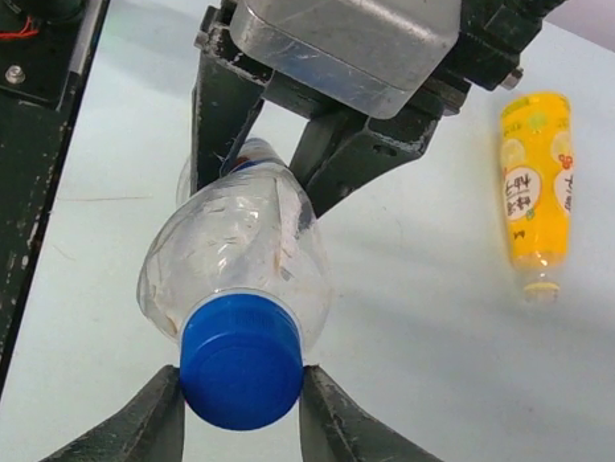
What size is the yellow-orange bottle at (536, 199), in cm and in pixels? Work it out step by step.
Actual span ≈ 20.9 cm
Opposite edges: (536, 93), (536, 301)
Span in pixels = 301 − 93 = 208 px
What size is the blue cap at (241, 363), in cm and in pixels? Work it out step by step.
Actual span ≈ 3.4 cm
Opposite edges: (241, 294), (241, 429)
Span in pixels = 429 − 294 = 135 px
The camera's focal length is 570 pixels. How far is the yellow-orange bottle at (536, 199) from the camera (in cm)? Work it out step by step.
Depth = focal length × actual span / span in pixels = 570 × 20.9 / 208 = 57.3 cm
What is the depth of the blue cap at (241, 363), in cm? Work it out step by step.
Depth = focal length × actual span / span in pixels = 570 × 3.4 / 135 = 14.4 cm
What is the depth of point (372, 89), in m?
0.120
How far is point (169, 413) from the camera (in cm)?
11.9
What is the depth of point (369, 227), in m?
0.531
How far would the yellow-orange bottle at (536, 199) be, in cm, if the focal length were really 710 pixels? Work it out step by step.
Depth = focal length × actual span / span in pixels = 710 × 20.9 / 208 = 71.3 cm
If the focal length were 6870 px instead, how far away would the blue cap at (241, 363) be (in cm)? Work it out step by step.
Depth = focal length × actual span / span in pixels = 6870 × 3.4 / 135 = 173.0 cm
